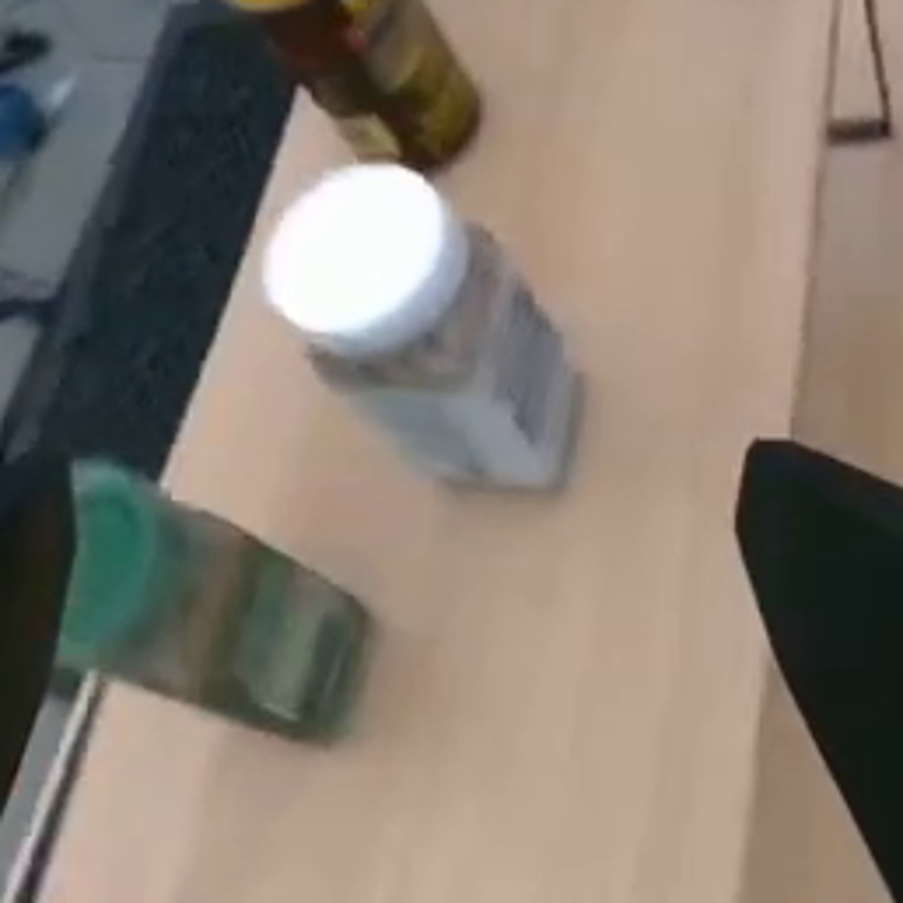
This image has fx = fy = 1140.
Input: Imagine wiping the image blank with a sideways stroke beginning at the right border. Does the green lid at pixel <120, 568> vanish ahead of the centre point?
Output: no
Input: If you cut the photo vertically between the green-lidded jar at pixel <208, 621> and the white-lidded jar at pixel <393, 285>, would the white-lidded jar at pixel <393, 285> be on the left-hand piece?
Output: no
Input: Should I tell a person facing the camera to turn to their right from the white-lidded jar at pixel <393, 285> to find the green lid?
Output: yes
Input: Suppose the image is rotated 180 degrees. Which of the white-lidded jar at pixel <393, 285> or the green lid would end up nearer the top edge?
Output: the green lid
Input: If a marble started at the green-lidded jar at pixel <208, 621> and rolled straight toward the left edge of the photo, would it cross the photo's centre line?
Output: no
